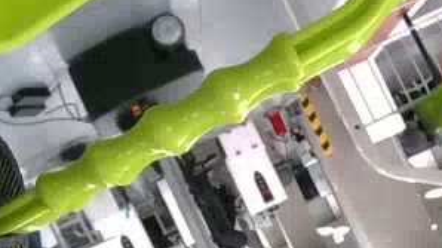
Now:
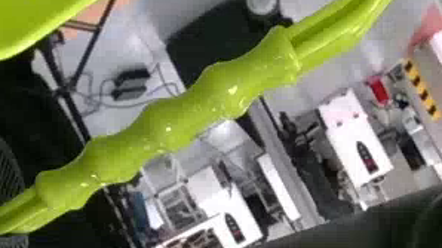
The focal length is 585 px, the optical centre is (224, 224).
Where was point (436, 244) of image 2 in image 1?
moved
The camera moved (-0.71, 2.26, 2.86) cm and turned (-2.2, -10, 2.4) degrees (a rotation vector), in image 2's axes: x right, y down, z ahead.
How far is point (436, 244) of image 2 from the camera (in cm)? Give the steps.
Same point in image 1: it moved, so can't triangulate
Estimated depth ≈ 22.5 cm
